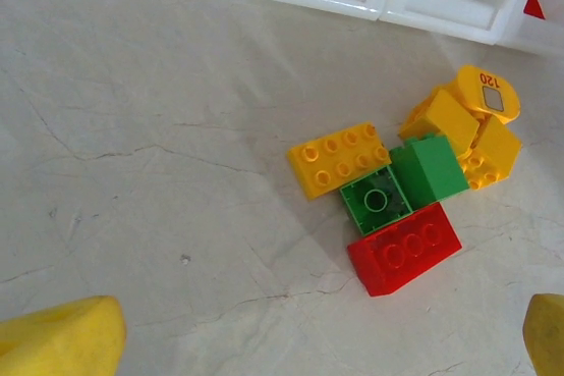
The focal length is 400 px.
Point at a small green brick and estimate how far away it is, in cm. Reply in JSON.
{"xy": [374, 198], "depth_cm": 23.5}
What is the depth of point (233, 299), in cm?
19.5
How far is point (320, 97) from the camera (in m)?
0.265
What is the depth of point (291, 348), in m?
0.199
